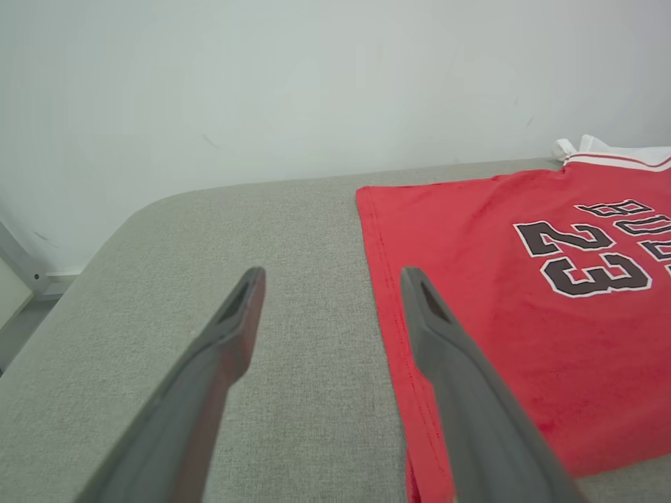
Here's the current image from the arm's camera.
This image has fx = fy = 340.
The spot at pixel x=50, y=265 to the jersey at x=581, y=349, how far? Around 98.3 cm
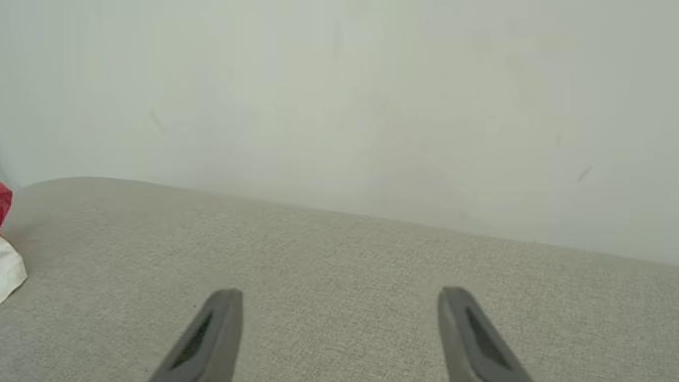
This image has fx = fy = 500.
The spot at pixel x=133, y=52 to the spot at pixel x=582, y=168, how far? Around 56.3 cm
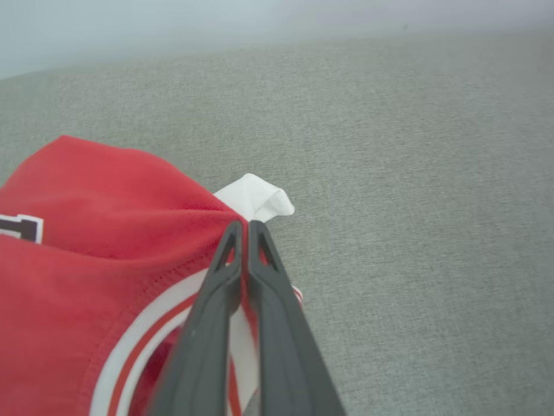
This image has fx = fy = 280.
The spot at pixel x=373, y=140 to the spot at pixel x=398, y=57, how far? Around 11.3 cm
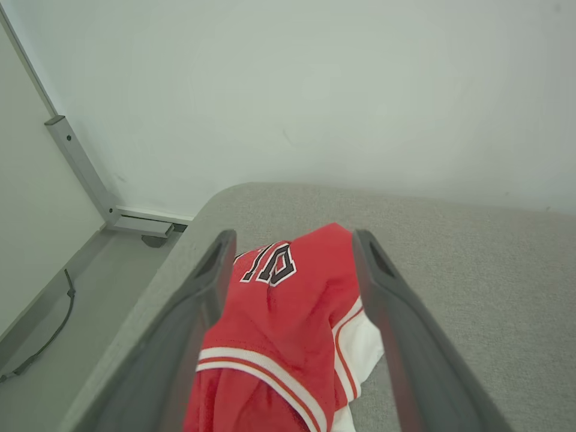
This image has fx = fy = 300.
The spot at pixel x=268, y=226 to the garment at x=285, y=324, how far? Around 18.4 cm
